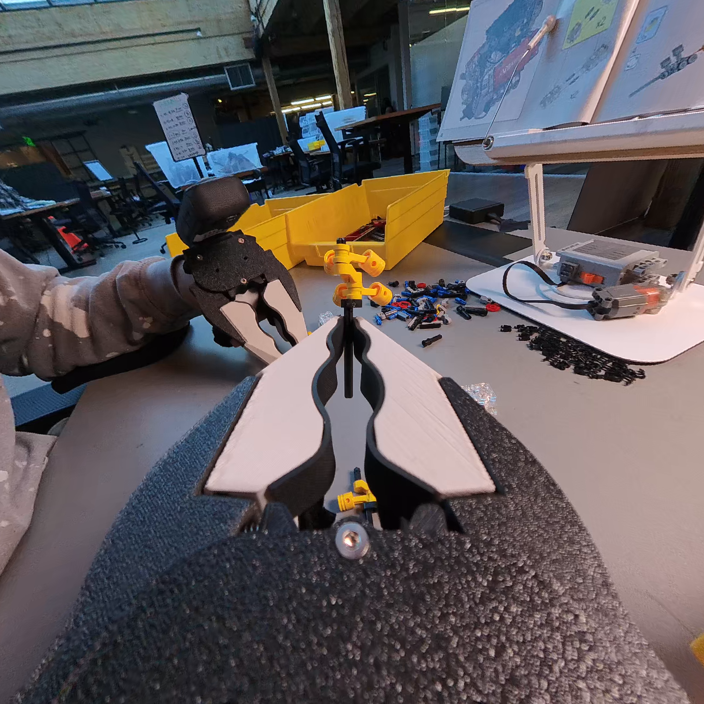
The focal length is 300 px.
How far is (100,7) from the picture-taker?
472.5 centimetres

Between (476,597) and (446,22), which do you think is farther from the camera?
(446,22)

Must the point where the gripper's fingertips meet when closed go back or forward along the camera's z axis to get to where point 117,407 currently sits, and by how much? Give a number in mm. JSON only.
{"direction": "forward", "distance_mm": 178}

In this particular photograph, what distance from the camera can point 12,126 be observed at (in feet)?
16.308

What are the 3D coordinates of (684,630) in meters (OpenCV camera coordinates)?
(0.142, 0.119, 0.126)

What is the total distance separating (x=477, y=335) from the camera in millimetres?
317

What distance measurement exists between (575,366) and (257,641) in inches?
11.70

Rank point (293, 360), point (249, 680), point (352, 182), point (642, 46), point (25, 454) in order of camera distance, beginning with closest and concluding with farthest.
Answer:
1. point (249, 680)
2. point (293, 360)
3. point (642, 46)
4. point (25, 454)
5. point (352, 182)

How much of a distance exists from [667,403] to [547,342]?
0.308 feet

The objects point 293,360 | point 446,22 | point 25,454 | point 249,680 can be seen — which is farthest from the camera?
point 446,22

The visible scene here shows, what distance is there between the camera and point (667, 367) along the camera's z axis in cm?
23.7

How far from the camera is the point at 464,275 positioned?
43.5 centimetres

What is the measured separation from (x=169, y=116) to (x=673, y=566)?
2.696 metres

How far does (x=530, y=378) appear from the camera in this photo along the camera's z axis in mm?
255

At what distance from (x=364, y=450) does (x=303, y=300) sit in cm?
30.4

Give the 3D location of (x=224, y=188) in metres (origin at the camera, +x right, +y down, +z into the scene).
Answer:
(-0.092, -0.118, 0.214)

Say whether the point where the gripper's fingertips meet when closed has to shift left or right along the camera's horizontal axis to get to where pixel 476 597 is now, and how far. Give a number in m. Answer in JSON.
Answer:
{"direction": "right", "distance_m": 0.019}

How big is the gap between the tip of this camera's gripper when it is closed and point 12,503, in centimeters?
29.3

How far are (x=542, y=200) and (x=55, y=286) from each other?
0.583m

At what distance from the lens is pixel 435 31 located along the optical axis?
14.852 feet

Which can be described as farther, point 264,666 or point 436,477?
point 436,477

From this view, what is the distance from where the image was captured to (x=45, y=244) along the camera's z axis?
425.0 centimetres

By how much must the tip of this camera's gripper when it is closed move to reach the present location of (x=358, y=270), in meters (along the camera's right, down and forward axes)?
(0.011, -0.133, 0.377)

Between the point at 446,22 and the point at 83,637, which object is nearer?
the point at 83,637

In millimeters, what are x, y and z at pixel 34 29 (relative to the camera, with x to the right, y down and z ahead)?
(-4909, -4982, 4569)

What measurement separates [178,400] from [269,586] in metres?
0.326

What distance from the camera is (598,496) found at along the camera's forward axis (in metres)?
0.173
